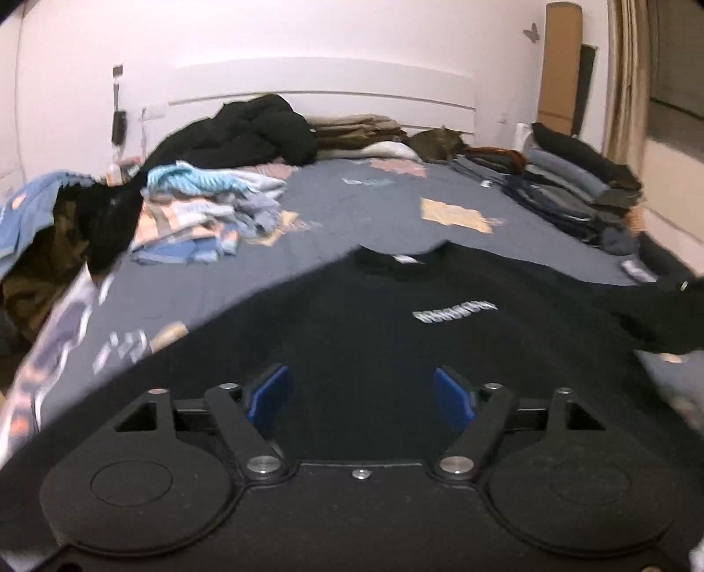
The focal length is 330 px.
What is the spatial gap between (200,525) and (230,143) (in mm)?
1324

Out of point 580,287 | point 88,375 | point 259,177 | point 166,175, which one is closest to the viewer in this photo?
point 88,375

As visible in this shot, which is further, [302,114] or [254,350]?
[302,114]

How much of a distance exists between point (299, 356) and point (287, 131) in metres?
1.09

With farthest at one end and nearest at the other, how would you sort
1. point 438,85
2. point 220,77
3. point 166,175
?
point 438,85 → point 220,77 → point 166,175

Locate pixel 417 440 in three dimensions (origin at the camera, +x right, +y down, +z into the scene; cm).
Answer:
(5.0, 13.6, 27.4)

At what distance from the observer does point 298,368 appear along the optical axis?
332 millimetres

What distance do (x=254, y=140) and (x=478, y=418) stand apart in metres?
1.33

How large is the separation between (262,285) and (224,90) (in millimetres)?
1354

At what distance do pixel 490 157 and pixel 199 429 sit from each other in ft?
4.66

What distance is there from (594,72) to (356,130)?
160.4cm

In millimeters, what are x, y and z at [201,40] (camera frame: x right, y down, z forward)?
(-800, -1246, 1140)

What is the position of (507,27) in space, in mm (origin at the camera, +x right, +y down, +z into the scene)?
(959, -1717, 1475)

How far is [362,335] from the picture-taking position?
0.39 meters

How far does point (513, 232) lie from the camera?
0.82m

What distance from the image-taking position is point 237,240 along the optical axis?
0.65 m

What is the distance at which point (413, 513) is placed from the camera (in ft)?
0.17

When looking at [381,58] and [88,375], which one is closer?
[88,375]

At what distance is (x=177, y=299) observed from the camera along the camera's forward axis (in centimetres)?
46.1

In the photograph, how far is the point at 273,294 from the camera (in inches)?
17.42

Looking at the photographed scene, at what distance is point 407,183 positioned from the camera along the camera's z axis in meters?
1.10

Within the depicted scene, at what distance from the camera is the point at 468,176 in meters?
1.28

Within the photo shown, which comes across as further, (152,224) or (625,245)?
(625,245)
